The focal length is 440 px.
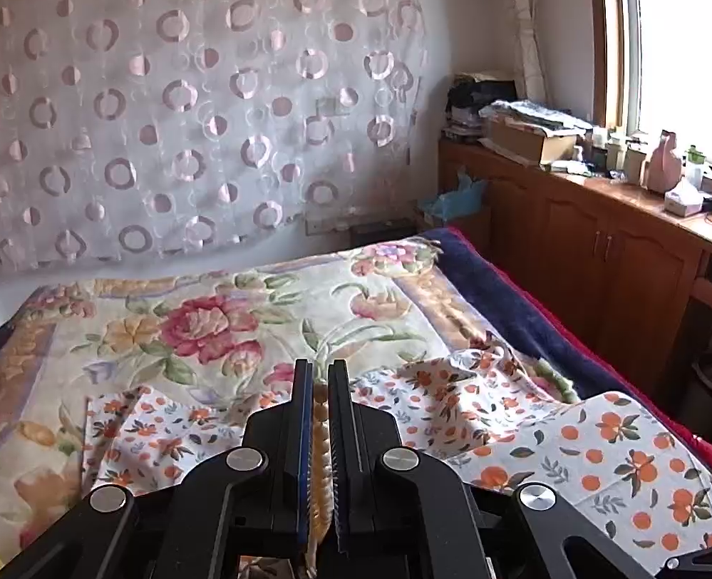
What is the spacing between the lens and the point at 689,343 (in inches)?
48.08

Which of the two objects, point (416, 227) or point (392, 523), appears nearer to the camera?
point (392, 523)

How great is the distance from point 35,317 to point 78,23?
1.292m

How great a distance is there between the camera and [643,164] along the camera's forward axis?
139.0 centimetres

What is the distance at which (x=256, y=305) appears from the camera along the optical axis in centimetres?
119.2

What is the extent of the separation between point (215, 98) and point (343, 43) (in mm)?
649

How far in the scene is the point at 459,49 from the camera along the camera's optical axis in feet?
6.682

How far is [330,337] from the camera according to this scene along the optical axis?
1.073 meters

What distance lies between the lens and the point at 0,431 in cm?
62.2

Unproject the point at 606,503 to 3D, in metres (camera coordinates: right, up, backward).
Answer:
(0.251, -0.213, -0.346)

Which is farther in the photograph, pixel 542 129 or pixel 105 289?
pixel 542 129

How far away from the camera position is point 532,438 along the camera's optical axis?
429 mm

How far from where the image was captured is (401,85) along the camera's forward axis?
200.4 centimetres

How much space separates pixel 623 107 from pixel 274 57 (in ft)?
5.350

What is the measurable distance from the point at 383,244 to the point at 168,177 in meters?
1.050

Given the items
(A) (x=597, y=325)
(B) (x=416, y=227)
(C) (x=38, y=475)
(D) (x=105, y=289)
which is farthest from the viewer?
(B) (x=416, y=227)

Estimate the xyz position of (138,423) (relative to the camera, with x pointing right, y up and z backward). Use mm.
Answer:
(-422, -270, -762)

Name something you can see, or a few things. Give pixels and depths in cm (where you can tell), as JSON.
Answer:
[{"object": "cluttered wooden counter", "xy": [643, 207], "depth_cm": 122.2}, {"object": "pale bead necklace", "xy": [322, 464]}, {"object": "floral bed", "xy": [208, 321], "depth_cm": 112.6}]
